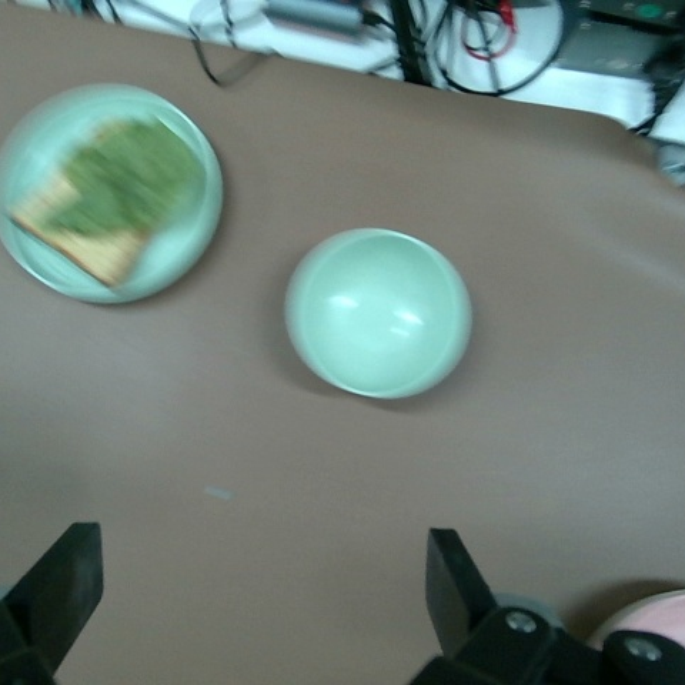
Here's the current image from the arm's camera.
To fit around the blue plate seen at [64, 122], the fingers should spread 20 cm.
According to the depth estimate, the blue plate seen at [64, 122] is 51 cm from the camera.
